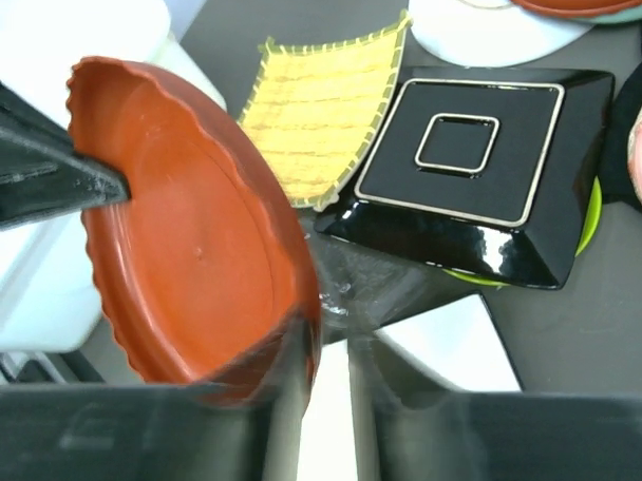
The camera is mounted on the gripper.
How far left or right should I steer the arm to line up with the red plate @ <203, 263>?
6.1 centimeters to the left
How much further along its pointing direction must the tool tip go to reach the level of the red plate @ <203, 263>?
4.4 centimeters
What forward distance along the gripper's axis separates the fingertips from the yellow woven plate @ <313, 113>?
32.9 centimeters
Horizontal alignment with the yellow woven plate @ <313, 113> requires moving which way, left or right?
left
